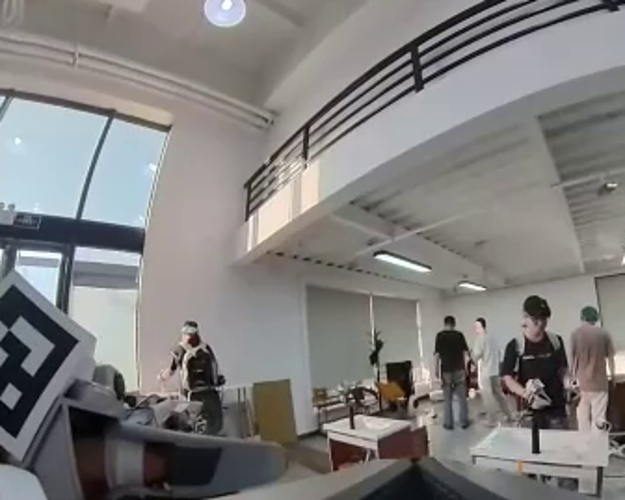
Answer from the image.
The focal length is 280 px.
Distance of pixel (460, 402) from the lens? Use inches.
132.3 in.
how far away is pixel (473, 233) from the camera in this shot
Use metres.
3.457 m.
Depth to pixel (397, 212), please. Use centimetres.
317.0 cm.
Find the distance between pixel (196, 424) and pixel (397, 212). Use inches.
109.5 in.
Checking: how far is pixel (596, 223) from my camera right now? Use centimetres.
265.6 cm.
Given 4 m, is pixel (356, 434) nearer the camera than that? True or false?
True.
